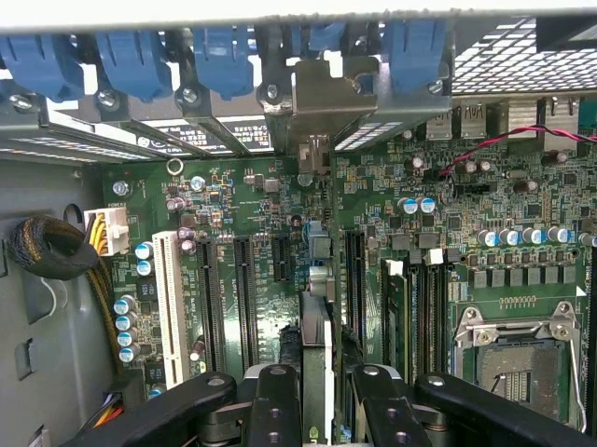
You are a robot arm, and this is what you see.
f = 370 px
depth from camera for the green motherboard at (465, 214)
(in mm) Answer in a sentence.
The green motherboard at (465, 214) lies at roughly 206 mm from the camera.
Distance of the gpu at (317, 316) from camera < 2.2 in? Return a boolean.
false
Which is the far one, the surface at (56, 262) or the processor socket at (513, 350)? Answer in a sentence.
Seen from the camera, of the surface at (56, 262) and the processor socket at (513, 350) the further one is the processor socket at (513, 350).
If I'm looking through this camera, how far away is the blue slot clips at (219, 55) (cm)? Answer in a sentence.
The blue slot clips at (219, 55) has a depth from the camera of 7.6 cm.
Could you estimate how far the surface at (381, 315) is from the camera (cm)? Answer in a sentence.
Along the camera's viewing axis, the surface at (381, 315) is 20.9 cm out.
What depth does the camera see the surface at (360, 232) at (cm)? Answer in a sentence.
In camera coordinates, the surface at (360, 232) has a depth of 20.1 cm.
